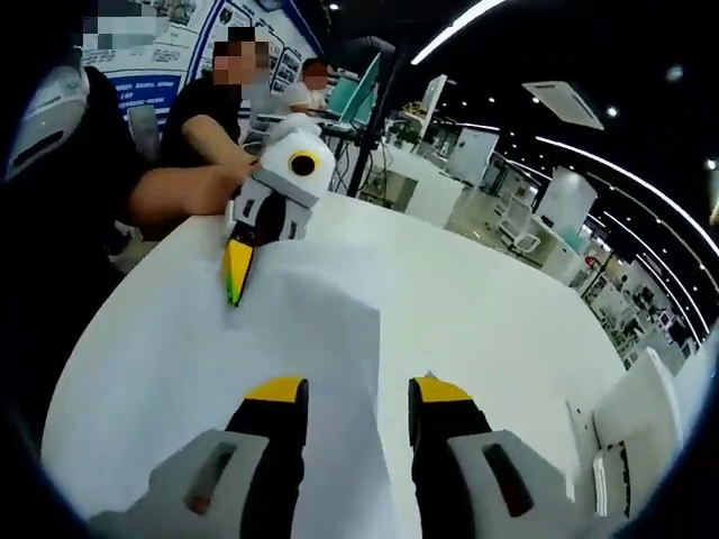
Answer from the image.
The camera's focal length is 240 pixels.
**What's the distance to the point at [248, 249] from the camera position in inches? A rough figure will do. Don't use digits.**
seven inches

**What is the depth value of the point at [166, 186] in inches? A rough figure will do. Don't use digits.**
ten inches

**Along the viewing direction, how far away is the point at [415, 384] in inches? A rough figure will do. Don't use digits.**
four inches

**Range to the point at [388, 168] in inches? A rough figure will do. Don't use digits.**
sixty-nine inches

**Work out how far the point at [445, 191] is from the camera's viewpoint. (Unit: inches) A rough figure will do. Don't use digits.**
seventy inches

**Find the depth of the point at [235, 317]. (Unit: inches) A rough figure will do. Don't use digits.**
seven inches

**Not the pixel distance, the real one: how far is the point at [388, 168] from the point at [445, 191] in inches? A rough figure will do. Don't use digits.**
twenty inches

